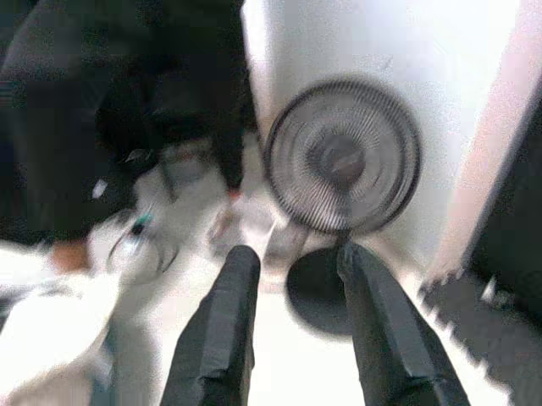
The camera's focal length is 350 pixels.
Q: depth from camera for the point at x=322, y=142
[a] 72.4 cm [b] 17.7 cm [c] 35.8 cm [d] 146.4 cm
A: [a] 72.4 cm
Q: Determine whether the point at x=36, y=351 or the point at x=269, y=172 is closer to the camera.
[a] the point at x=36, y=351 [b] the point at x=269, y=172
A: [a] the point at x=36, y=351
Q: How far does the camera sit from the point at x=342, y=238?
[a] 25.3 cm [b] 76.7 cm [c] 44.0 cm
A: [b] 76.7 cm
